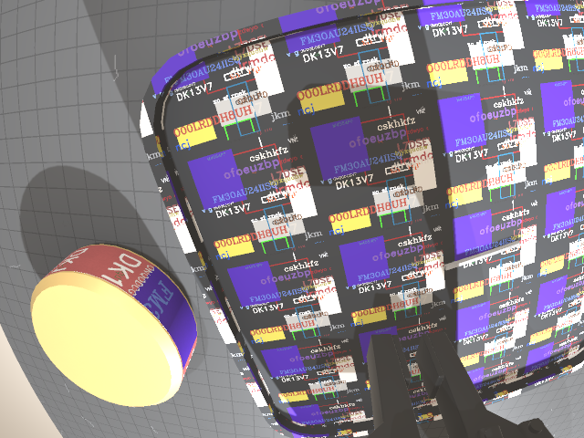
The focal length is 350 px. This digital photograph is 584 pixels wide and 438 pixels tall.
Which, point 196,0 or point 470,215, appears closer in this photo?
point 196,0

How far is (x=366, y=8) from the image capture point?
102 millimetres

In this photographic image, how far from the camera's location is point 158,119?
0.408ft

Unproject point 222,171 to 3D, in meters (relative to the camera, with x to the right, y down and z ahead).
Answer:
(-0.027, -0.019, 0.136)

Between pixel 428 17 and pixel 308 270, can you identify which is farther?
pixel 308 270

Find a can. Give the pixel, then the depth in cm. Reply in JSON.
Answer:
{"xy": [115, 325], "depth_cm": 13.0}

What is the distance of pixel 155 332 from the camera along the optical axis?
13.2 cm

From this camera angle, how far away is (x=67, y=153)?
139 mm

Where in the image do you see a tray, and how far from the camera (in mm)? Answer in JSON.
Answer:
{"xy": [401, 183], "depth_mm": 135}

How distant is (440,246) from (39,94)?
196 millimetres

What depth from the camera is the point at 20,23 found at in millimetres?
114

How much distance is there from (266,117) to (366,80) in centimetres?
3.9

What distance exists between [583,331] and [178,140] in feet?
0.835

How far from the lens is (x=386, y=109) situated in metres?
0.124

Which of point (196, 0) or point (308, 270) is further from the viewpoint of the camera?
point (308, 270)

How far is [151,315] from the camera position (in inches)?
5.18

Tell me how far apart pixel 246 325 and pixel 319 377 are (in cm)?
5.2

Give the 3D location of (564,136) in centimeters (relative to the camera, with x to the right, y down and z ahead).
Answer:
(12.1, -3.7, 12.1)

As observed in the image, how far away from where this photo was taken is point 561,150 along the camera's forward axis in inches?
4.88
